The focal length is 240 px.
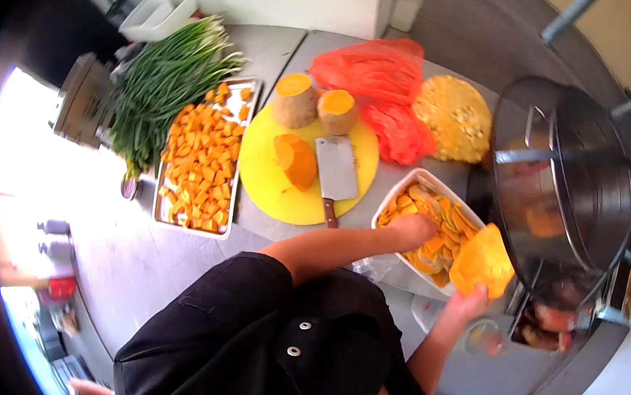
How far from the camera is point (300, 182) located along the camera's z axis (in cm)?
62.1

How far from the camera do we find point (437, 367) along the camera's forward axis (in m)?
0.338

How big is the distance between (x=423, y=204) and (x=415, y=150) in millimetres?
147

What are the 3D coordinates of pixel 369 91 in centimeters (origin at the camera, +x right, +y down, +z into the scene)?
(14.0, -29.4, 61.0)

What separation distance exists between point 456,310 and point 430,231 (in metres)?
0.180

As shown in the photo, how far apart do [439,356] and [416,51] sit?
2.810 feet

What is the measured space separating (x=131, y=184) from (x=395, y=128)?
2.122 m

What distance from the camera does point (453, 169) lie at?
2.259 feet

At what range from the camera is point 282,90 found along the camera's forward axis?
1.999 feet

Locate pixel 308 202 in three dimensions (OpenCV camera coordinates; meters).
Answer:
(-0.019, 0.015, 0.674)

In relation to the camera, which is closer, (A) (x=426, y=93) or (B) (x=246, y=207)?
(A) (x=426, y=93)

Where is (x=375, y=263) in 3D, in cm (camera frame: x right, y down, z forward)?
(16.3, 18.3, 64.0)

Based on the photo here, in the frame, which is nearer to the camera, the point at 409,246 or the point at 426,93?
the point at 409,246

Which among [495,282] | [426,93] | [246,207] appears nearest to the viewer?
[495,282]

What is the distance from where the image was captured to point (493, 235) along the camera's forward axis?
0.448m

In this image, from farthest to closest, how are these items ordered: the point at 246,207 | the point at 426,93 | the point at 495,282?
the point at 246,207
the point at 426,93
the point at 495,282

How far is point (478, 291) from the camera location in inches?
15.34

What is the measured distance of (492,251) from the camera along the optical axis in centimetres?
44.2

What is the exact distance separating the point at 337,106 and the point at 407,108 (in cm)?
23.0

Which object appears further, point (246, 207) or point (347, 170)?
point (246, 207)

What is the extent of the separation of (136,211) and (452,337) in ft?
7.436

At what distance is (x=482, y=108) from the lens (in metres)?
0.607

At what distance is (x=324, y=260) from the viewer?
1.191ft
